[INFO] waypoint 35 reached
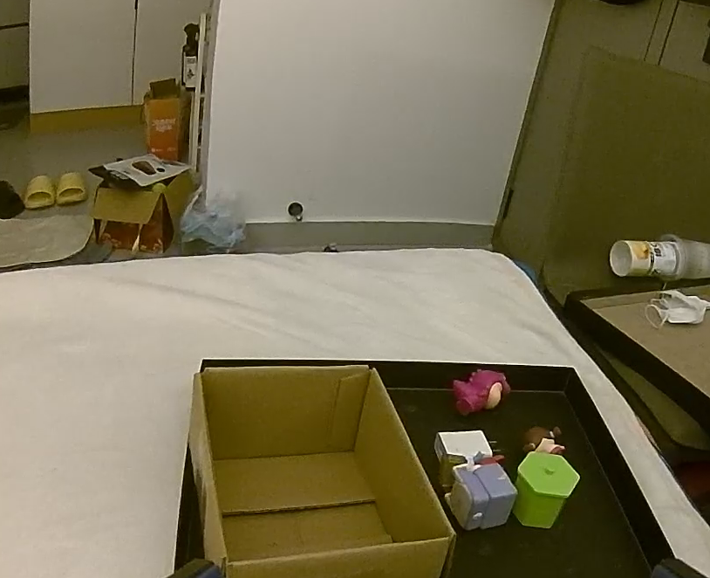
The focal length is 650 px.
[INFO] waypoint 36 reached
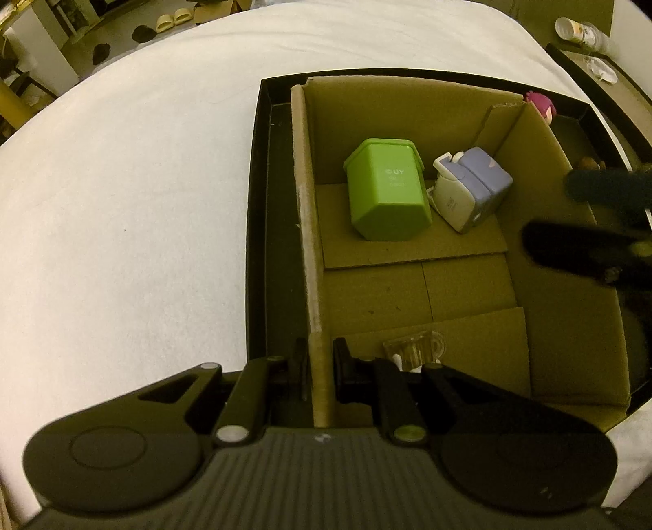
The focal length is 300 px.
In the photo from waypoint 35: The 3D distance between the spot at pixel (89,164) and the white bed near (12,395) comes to 1.85 m.
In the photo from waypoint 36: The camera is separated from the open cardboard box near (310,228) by 0.11 m.
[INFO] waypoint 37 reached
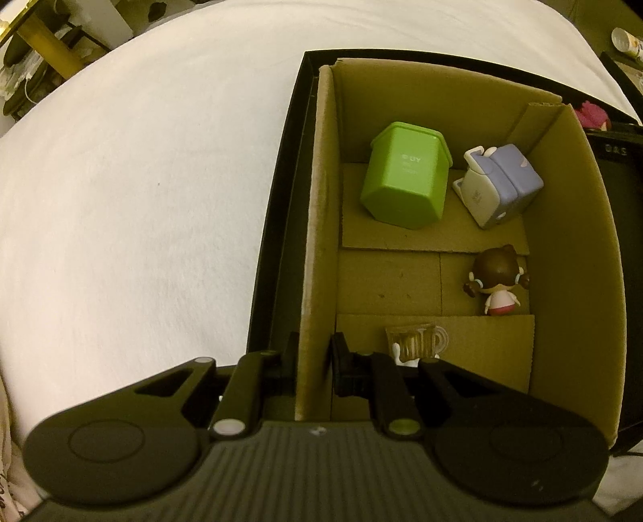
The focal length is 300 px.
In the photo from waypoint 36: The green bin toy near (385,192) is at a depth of 0.16 m.
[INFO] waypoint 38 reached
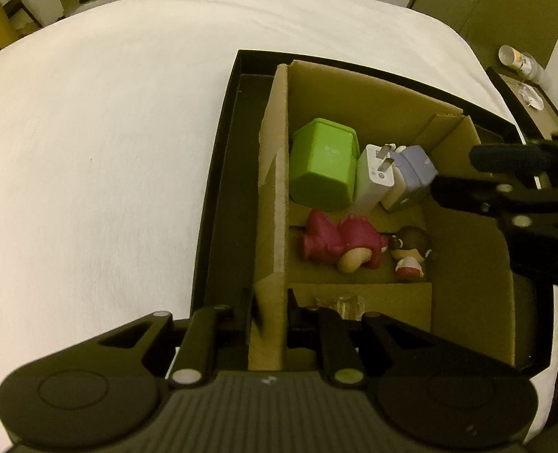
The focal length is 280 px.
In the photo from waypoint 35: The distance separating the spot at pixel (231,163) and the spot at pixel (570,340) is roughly 1.23 m.
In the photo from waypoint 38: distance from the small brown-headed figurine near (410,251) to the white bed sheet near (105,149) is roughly 0.29 m
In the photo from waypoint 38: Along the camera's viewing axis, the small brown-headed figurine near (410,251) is 0.20 m out.
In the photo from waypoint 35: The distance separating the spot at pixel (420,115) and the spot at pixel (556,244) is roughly 0.91 m.
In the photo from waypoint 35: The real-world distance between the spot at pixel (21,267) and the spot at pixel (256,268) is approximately 1.12 m.
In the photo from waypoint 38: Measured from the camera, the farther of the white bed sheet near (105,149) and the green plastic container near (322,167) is the white bed sheet.
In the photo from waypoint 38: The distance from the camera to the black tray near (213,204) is 0.21 m.
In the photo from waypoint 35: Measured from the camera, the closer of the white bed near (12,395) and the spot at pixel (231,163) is the white bed near (12,395).
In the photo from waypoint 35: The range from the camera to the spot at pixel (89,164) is 2.26 m.
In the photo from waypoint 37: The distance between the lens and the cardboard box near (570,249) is 0.13 m.
